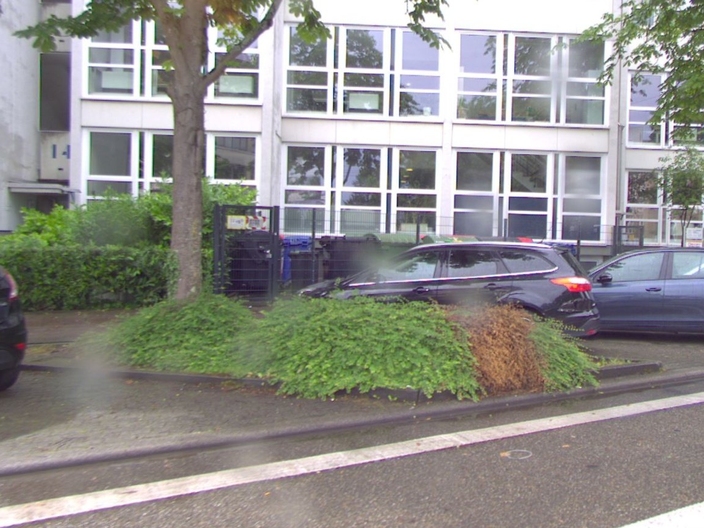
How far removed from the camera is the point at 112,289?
11.1 metres

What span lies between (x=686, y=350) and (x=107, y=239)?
33.7 feet

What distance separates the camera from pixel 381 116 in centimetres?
1930

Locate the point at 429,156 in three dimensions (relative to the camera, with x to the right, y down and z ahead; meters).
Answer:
(2.77, -3.67, 21.35)

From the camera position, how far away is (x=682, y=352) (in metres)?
8.07

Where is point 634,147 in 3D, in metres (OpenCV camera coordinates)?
(11.06, -4.38, 22.74)

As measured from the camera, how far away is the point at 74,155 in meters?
17.9

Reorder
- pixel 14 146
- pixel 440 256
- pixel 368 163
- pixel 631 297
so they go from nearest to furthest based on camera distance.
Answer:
1. pixel 440 256
2. pixel 631 297
3. pixel 14 146
4. pixel 368 163

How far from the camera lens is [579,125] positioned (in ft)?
62.3

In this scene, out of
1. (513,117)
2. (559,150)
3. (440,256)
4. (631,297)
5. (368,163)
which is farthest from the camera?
(368,163)

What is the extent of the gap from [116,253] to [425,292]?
6136mm

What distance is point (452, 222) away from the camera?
765 inches

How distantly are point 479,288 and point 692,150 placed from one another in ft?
54.7

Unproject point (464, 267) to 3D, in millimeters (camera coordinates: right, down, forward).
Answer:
(1762, 60, 9327)

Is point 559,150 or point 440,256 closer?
point 440,256

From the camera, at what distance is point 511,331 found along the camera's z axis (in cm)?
637

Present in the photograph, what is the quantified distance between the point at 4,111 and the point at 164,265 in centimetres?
1281

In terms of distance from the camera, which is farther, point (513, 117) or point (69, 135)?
point (513, 117)

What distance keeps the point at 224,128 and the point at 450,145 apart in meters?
7.01

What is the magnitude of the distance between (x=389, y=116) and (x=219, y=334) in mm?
13636

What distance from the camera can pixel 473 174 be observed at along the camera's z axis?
2363cm

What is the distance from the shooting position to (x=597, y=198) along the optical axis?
19228 mm
